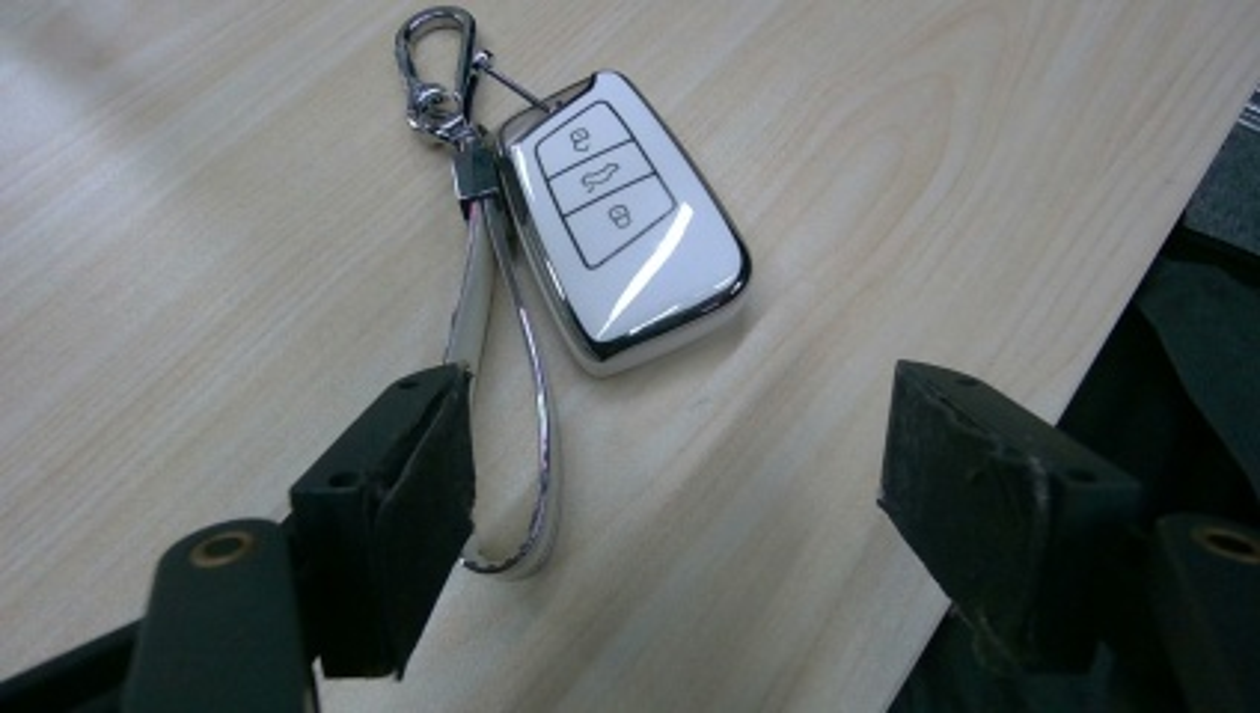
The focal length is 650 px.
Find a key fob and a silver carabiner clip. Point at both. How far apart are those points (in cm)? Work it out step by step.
Key fob: at (637, 256), depth ≈ 12.9 cm
Silver carabiner clip: at (438, 108), depth ≈ 15.8 cm
Gap across the image ≈ 6.4 cm
Depth gap = 15.8 - 12.9 = 2.9 cm
Total distance = sqrt(gap across the image^2 + depth gap^2) = sqrt(6.4^2 + 2.9^2) = 7.0 cm
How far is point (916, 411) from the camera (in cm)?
8.6
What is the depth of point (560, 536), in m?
0.12
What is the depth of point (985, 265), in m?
0.14
